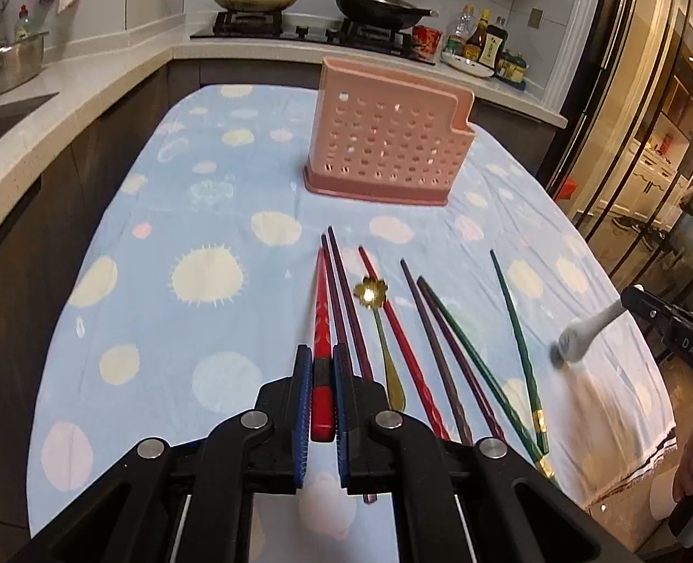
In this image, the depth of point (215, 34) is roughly 73 centimetres.
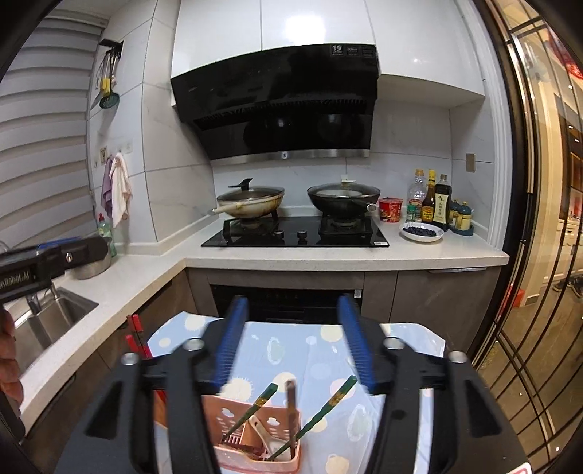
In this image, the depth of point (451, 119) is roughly 91 centimetres.
